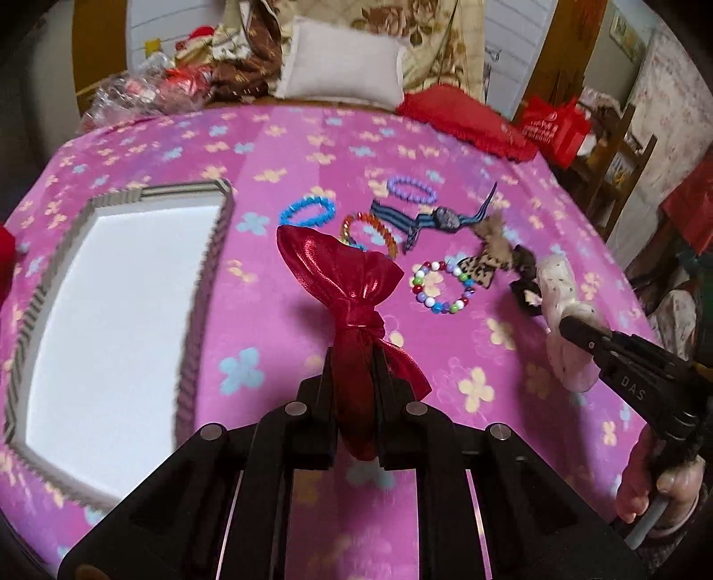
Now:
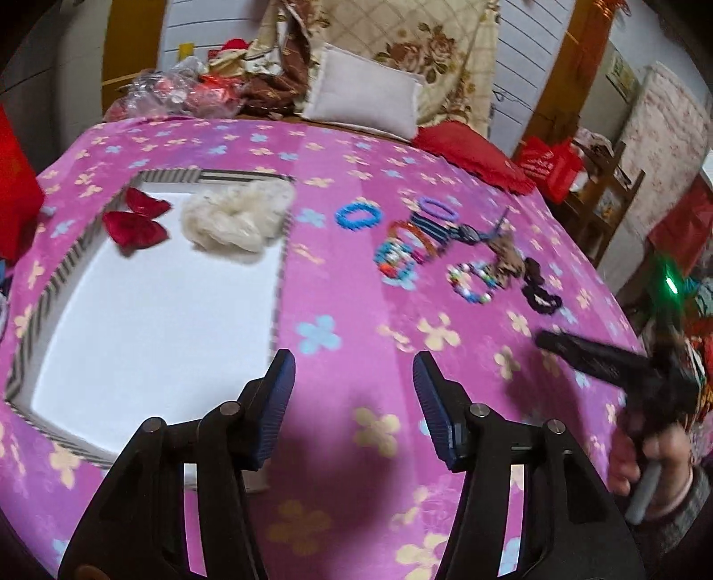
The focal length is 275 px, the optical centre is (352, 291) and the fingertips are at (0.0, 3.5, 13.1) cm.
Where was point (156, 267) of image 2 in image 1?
[104, 304]
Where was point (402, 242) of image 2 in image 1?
[357, 241]
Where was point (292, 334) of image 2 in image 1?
[213, 373]
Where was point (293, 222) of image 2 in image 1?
[230, 233]
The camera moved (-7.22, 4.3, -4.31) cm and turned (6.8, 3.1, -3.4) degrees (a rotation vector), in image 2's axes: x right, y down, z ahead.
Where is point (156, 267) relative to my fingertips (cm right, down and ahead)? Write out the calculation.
In image 1: (104, 304)
Lens distortion: too large to triangulate
Depth: about 21.7 cm
Right of the camera: about -19.1 cm
Down from the camera: about -2.3 cm
From the fingertips = (right, down, depth) - fingertips = (-19.1, -2.3, 21.7) - (0.0, 3.5, 13.1) = (-19.1, -5.8, 8.6) cm
Would the fingertips close on that exact spot? no
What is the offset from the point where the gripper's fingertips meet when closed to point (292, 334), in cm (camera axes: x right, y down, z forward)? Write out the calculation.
In image 1: (213, 373)
Lens distortion: too large to triangulate
Depth: about 21.7 cm
Right of the camera: about -4.9 cm
Down from the camera: about 3.5 cm
From the fingertips = (right, down, depth) - fingertips = (-4.9, 3.5, 21.7) - (0.0, 3.5, 13.1) = (-4.9, 0.0, 8.6) cm
Would the fingertips close on that exact spot? no
